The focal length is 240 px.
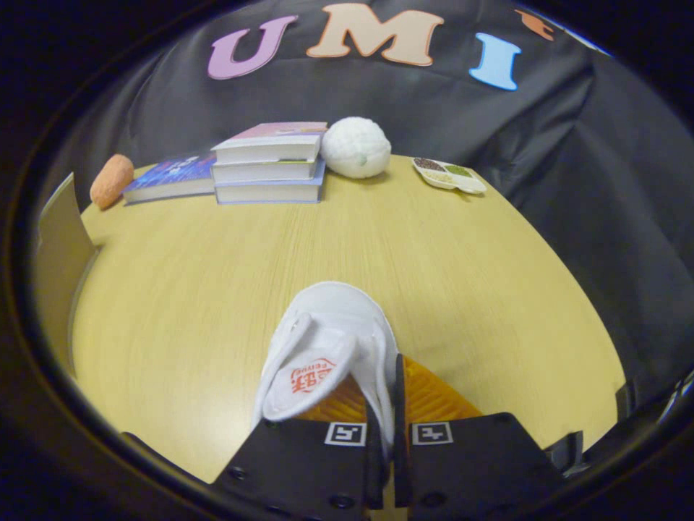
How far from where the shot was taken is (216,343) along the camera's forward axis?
0.175 meters

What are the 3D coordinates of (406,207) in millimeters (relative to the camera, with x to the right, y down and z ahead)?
(96, -102, 377)

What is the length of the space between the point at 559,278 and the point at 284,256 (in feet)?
1.333

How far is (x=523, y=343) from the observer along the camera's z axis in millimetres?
179

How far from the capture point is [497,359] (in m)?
0.167

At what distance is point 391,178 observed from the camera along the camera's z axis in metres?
0.466

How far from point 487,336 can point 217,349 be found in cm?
25.1

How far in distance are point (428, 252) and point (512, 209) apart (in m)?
0.336

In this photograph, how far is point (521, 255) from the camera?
302 mm

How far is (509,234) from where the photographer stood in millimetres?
350

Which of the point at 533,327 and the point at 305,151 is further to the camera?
the point at 305,151

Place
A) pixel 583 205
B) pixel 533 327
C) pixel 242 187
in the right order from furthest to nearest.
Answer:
pixel 583 205, pixel 242 187, pixel 533 327

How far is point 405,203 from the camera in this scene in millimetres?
388

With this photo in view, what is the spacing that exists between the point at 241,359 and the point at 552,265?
1.505ft

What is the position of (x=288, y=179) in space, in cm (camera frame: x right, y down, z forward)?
(-9.3, -14.1, 33.9)

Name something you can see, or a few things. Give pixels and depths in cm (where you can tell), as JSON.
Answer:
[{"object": "pale wooden table", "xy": [210, 289], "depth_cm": 22.1}, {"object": "flat blue book", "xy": [167, 176]}, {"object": "small divided dish", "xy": [449, 175], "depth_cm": 46.8}, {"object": "white bumpy ball", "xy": [356, 147], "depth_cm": 35.9}]

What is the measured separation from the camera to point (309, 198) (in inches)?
14.26

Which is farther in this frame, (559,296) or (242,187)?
(242,187)
